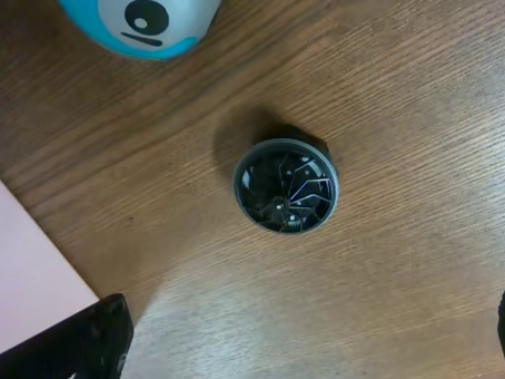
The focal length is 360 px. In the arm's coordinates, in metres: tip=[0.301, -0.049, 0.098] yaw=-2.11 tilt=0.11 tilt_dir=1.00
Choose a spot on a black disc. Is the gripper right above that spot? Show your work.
Black disc: pixel (285, 187)
Going straight down, the gripper lands at: (326, 180)
Gap right in the image ~ -0.020 m
Gap up in the image ~ -0.004 m
Image right, in the arm's axes = (cos(yaw), sin(yaw)) = (cos(-2.11), sin(-2.11)) = (-0.513, -0.858)
Image up, in the arm's axes = (-sin(yaw), cos(yaw)) = (0.858, -0.513)
Move = gap right * image right + gap up * image up = -0.020 * (-0.513, -0.858) + (-0.004) * (0.858, -0.513) = (0.007, 0.019) m
Goal = tip + move = (0.301, -0.049) + (0.007, 0.019) = (0.308, -0.030) m
Distance to move = sqrt(0.007**2 + 0.019**2) = 0.02025 m
Lined up (within 0.02 m)? 0.02025 >= 0.02, so no
